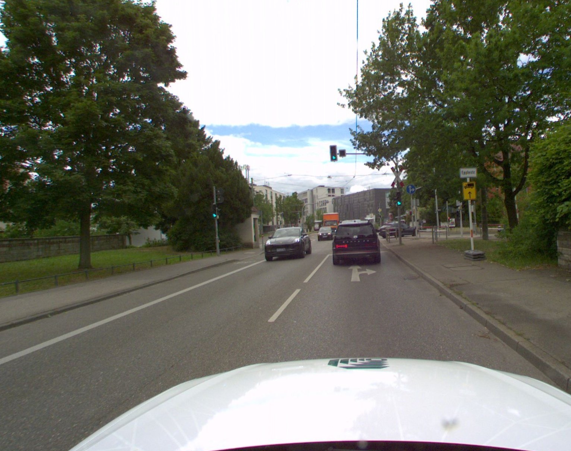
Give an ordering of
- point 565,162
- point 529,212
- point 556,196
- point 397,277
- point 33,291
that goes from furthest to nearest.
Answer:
point 33,291 → point 397,277 → point 529,212 → point 556,196 → point 565,162

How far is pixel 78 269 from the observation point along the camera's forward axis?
17.1 m

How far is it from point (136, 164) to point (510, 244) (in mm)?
14367

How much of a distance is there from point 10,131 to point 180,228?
44.0 ft

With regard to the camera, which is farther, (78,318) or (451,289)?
(78,318)

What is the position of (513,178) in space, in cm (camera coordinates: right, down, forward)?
(1044, -214, 1492)

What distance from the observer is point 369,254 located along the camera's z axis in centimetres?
1295

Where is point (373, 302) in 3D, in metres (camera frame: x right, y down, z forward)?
(1.74, 1.49, 6.91)

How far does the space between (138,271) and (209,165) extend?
12331 mm

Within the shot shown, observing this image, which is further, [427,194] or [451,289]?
[427,194]

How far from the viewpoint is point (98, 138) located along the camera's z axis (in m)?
17.1

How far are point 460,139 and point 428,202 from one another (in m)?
43.9

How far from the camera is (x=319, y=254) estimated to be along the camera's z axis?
1958cm

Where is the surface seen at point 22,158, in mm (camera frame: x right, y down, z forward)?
(-9984, -2610, 16386)

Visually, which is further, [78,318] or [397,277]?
[397,277]

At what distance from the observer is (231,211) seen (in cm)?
2807

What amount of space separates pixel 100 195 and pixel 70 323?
25.2 ft

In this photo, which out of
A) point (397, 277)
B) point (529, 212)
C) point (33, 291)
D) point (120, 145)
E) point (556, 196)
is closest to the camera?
point (556, 196)

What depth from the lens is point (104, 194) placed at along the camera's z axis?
48.7 ft

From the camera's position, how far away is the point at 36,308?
31.4 ft

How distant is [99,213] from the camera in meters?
17.3

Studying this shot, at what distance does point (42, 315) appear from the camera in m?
8.72

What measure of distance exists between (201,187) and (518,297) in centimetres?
2425
